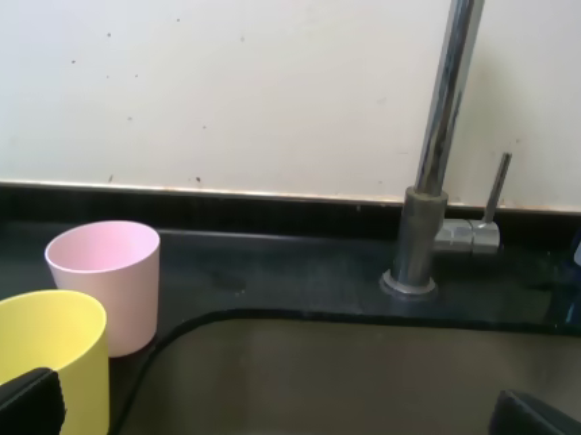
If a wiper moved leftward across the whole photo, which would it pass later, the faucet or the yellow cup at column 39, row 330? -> the yellow cup
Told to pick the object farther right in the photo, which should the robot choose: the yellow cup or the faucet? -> the faucet
